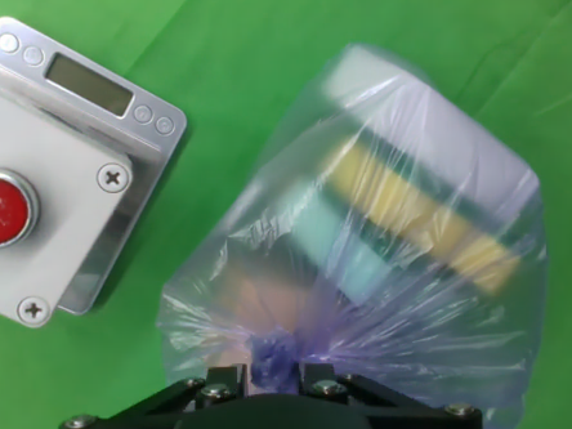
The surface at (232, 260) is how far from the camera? 0.26 meters
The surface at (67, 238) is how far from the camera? 0.23 meters
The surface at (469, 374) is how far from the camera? 0.27 meters
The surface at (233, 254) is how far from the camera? 0.26 meters
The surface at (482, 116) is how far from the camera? 0.37 meters
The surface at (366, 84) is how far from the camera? 0.27 meters
